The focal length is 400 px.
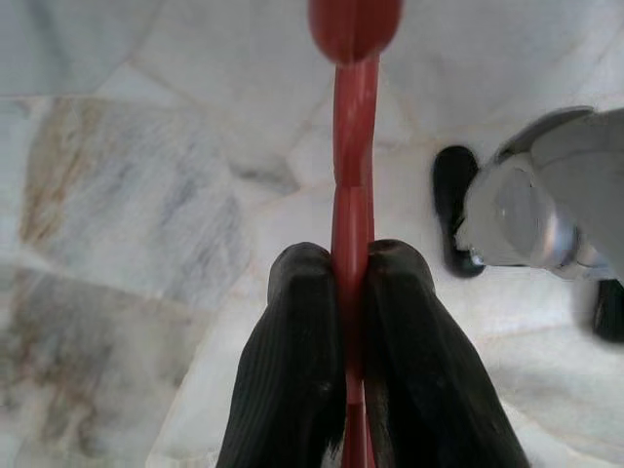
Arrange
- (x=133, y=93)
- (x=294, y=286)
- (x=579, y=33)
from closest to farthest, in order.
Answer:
(x=294, y=286) → (x=579, y=33) → (x=133, y=93)

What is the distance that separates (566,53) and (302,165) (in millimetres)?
422

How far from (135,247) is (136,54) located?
32.9 cm

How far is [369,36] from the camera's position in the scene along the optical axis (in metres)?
0.066

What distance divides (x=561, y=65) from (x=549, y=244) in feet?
1.570

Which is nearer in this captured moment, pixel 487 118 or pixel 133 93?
pixel 487 118

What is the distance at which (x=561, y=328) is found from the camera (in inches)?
23.99

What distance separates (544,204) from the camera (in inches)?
9.23

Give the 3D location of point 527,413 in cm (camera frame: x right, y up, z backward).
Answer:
(33.7, -28.9, -62.5)

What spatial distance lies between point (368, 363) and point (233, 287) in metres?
0.624

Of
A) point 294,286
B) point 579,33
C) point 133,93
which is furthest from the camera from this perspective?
point 133,93

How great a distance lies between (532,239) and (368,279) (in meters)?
0.209

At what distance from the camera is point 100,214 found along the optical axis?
0.698 m

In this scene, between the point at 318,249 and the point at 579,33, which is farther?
the point at 579,33

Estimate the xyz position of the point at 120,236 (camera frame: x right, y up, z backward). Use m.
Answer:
(-0.345, -0.007, -0.695)

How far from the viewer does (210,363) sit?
2.266 ft

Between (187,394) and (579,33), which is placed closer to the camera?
(579,33)

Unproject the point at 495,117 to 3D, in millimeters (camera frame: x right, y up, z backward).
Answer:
(269, 173, -592)

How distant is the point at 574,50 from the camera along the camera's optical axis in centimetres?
57.3

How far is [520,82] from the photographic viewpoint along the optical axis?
1.917 ft

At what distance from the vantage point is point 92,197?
698 mm

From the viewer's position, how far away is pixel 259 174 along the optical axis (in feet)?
2.130
